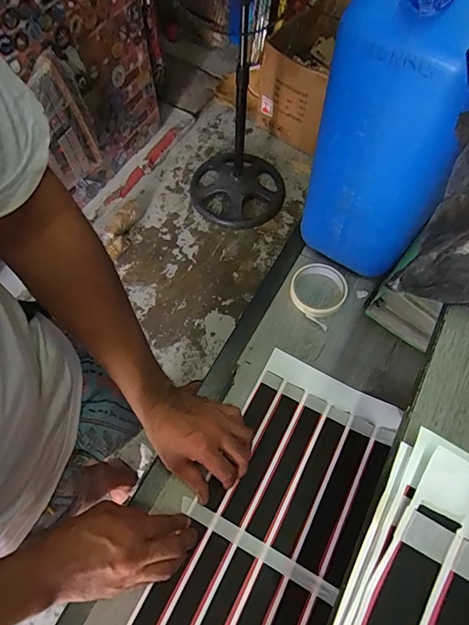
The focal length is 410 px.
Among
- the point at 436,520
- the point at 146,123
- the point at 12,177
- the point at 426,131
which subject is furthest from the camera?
the point at 146,123

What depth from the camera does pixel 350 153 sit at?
0.509 metres

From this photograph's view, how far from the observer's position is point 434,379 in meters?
0.302

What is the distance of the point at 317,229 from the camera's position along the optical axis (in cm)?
66.2

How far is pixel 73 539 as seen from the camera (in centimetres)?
42.0

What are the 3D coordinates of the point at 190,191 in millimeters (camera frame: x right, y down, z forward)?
(-204, -556, 1870)

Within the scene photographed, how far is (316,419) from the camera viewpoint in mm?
584

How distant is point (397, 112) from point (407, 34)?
6.9 cm

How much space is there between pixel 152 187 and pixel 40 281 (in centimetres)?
157.9

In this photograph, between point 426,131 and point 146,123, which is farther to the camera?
point 146,123

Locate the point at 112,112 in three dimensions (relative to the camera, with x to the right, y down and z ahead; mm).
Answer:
(-498, -817, 1664)

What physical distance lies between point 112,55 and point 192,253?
79.6 centimetres

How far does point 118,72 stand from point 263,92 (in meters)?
0.700

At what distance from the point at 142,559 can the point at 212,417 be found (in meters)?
0.166

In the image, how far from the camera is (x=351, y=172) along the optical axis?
52.4 centimetres

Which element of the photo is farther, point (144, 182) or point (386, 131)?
point (144, 182)

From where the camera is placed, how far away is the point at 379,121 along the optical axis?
1.477 ft

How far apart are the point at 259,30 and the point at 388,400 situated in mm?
2073

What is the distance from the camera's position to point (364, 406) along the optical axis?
1.914 ft

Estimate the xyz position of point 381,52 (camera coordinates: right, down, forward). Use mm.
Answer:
(145, -255, 399)

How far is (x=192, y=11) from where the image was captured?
7.369ft

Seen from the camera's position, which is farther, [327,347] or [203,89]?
[203,89]

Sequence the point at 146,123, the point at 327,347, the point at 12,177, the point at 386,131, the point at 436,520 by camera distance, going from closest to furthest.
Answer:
the point at 436,520 < the point at 12,177 < the point at 386,131 < the point at 327,347 < the point at 146,123
